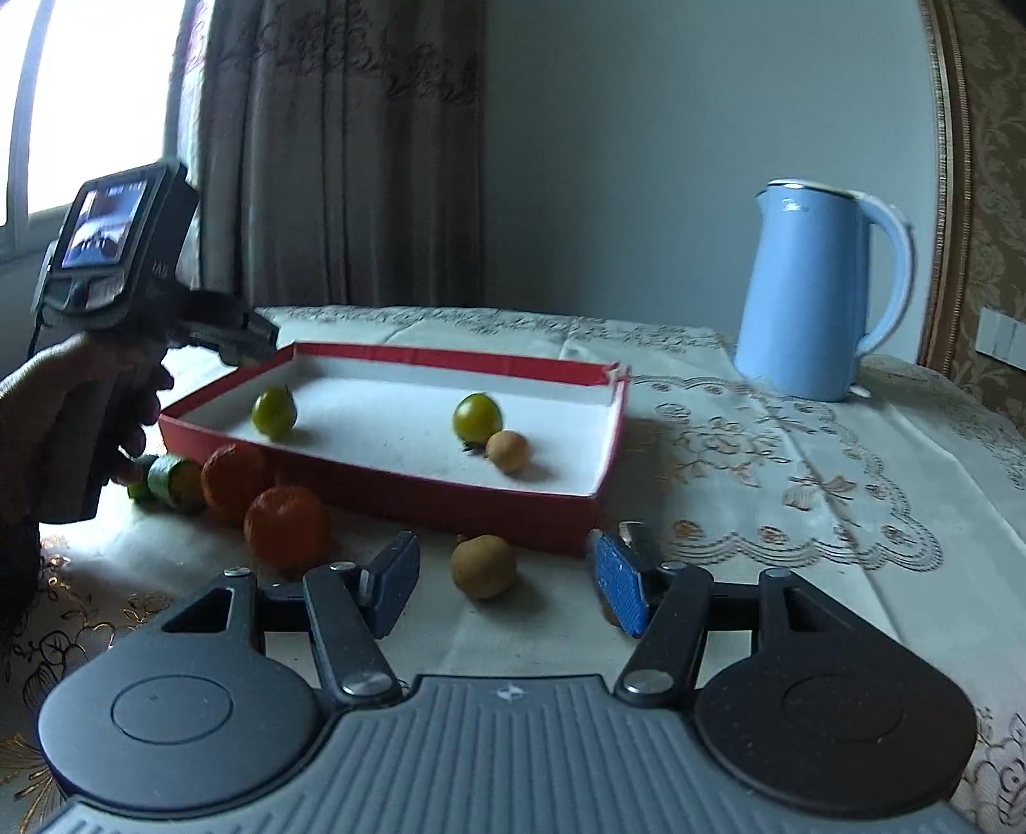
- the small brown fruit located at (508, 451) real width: 0.03 metres.
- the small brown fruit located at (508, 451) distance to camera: 0.29 metres.
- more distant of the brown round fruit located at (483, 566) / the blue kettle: The blue kettle.
